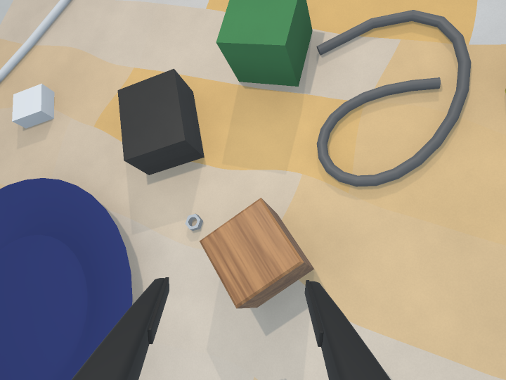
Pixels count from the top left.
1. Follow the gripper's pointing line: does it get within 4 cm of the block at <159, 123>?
No.
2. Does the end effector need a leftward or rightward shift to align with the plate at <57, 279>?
Left.
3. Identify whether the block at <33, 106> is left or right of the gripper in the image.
Left.
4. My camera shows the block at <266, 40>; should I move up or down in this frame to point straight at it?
Up.
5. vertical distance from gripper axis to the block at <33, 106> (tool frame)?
Up 3.1 cm.
